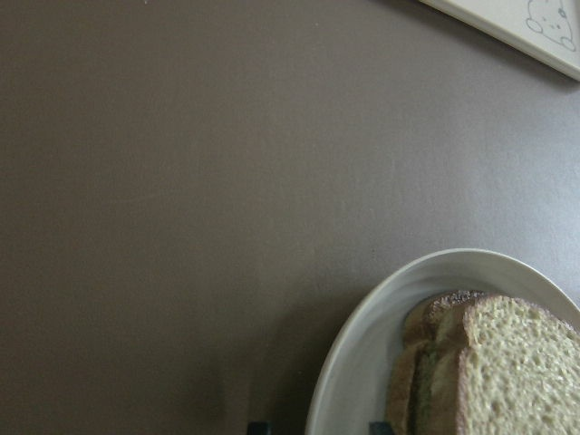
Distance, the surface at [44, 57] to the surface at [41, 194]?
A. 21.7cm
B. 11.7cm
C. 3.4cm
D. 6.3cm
D.
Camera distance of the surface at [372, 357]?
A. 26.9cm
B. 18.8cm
B.
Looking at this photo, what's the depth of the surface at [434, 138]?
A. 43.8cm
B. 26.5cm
B.
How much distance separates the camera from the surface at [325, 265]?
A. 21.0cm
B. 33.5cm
A.
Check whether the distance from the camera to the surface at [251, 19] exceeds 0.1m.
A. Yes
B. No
A.
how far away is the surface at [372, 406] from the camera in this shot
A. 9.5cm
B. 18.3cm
B.
